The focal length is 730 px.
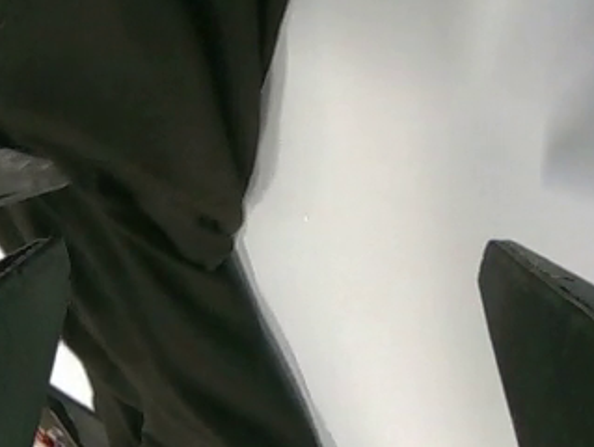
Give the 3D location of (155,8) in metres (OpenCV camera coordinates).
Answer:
(-0.035, -0.053, 0.174)

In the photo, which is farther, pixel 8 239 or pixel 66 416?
pixel 66 416

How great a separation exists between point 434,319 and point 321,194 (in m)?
0.053

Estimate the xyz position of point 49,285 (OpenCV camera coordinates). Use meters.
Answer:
(-0.046, 0.011, 0.135)

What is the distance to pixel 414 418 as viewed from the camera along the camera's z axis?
0.278 m

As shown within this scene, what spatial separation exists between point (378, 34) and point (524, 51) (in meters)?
0.034

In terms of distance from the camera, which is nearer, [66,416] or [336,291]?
[336,291]

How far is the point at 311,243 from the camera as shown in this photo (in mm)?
240

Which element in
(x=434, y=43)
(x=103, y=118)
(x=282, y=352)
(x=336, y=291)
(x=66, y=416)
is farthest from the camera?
(x=66, y=416)

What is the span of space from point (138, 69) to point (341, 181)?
0.065 metres

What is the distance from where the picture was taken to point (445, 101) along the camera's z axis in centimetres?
17.0

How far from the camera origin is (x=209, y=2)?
0.172m

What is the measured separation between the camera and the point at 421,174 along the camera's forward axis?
190 millimetres

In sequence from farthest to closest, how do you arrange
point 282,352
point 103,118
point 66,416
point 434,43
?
point 66,416 > point 282,352 > point 103,118 > point 434,43

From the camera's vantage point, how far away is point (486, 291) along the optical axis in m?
0.149

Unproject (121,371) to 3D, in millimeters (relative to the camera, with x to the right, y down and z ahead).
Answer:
(-85, 72, 358)

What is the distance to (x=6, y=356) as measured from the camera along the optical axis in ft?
0.377

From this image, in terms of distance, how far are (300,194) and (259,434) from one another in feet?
0.419

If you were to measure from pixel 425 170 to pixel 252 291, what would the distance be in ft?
0.373

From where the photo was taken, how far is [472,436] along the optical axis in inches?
10.32

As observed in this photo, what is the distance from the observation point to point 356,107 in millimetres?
188

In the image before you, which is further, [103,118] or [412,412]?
[412,412]

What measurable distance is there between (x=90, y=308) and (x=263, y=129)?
0.157 meters
